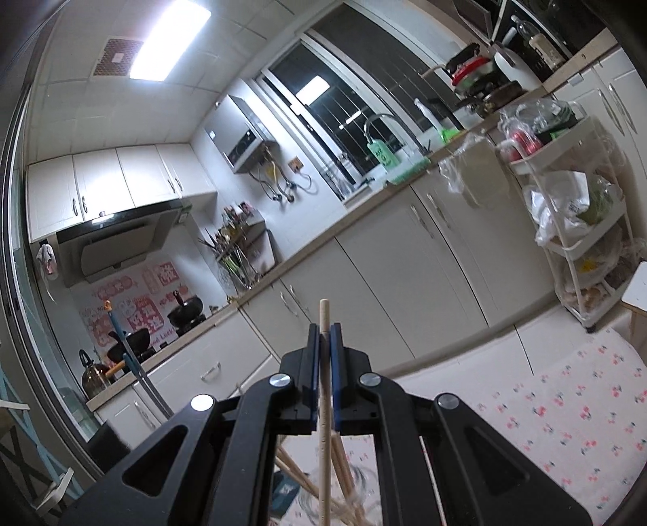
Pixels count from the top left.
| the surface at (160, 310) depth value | 4.9 ft |
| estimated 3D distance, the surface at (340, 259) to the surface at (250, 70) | 5.8 ft |
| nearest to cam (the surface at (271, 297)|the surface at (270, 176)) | The surface at (271, 297) |
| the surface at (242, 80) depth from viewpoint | 4.8 ft |
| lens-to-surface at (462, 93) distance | 2.8 ft |
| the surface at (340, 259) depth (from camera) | 3.4 ft |
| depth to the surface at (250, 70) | 4.8 ft |
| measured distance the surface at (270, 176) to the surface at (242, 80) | 3.0 ft |
